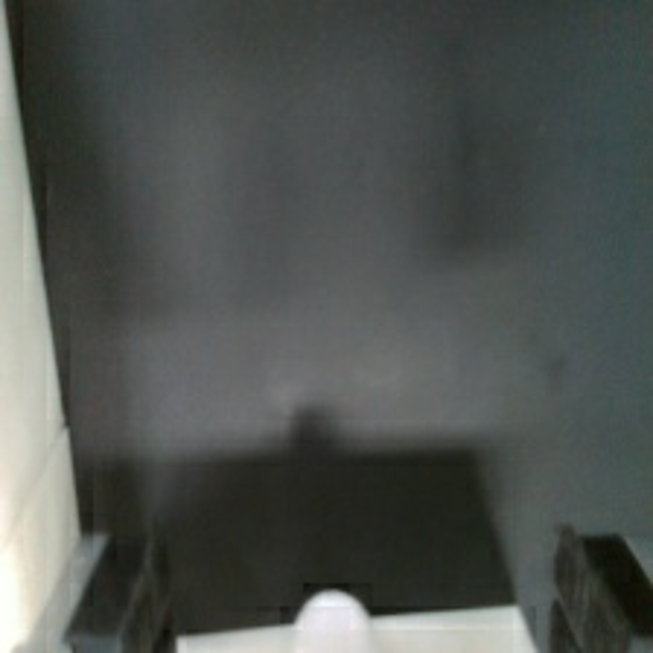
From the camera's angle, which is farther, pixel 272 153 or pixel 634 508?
pixel 634 508

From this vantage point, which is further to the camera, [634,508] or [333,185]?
[634,508]

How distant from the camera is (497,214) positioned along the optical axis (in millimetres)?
112

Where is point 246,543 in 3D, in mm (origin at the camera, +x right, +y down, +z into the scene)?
(-23, 34, 124)

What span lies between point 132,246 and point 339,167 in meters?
0.048

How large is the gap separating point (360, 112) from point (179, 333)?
0.170 ft

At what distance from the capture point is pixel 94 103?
0.323 ft

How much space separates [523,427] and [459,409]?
18 mm

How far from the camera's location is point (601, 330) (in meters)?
0.121

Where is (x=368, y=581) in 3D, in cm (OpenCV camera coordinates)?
(1.1, 4.1, 13.0)

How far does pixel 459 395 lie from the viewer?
0.396 feet

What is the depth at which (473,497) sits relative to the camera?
12.7cm

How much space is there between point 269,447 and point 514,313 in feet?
0.215

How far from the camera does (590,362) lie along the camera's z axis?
0.122 meters

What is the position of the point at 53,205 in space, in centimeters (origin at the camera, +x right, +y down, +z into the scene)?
(-6.1, -1.4, 10.2)

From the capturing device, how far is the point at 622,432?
12.8 centimetres

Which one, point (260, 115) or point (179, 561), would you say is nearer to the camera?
point (260, 115)

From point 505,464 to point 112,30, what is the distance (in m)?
0.113

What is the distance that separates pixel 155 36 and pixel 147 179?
0.057 feet

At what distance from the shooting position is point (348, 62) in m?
0.102

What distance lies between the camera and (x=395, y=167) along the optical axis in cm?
10.7
